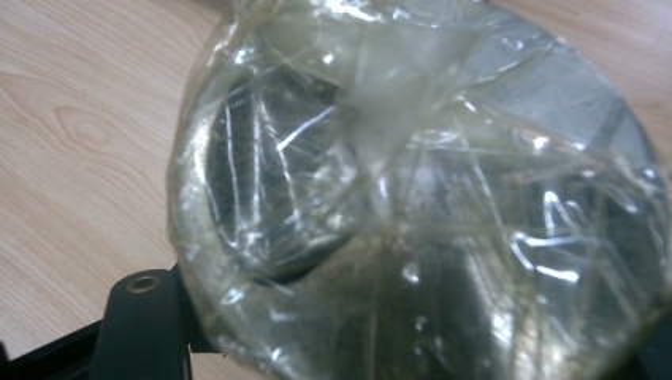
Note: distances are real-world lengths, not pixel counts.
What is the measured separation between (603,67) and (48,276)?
34.8 centimetres

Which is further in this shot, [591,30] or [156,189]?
[591,30]

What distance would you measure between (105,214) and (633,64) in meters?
0.34

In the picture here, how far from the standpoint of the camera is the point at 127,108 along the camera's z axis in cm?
20.6

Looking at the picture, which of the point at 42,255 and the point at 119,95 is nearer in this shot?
the point at 42,255

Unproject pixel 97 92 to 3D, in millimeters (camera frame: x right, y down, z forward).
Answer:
(-146, -60, 211)

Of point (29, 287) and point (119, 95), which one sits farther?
point (119, 95)

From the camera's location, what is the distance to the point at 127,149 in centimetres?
19.5

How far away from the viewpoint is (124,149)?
0.20m

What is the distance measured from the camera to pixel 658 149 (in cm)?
20.2

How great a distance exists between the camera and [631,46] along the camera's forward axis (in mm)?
238

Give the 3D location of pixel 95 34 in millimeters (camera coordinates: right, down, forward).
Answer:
(-162, -106, 232)

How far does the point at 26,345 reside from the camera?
6.04 inches

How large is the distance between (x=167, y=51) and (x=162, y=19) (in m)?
0.03

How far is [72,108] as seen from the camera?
206 mm

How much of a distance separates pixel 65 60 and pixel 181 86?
8.2 centimetres

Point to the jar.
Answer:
[420, 197]

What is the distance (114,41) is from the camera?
0.23 meters
